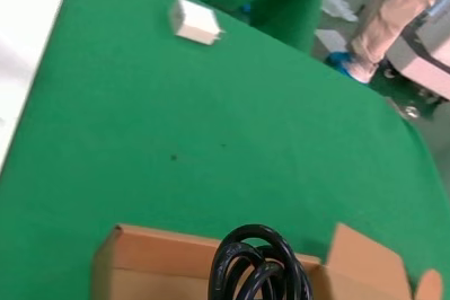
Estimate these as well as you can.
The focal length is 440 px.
(1) Can you measure the small white block at (x=193, y=20) to the box at (x=150, y=272)? I need it in millimeters.
Solution: 340
(2) How far is the box at (x=150, y=272) from where the picture was taken? I need it in millimeters.
Solution: 326
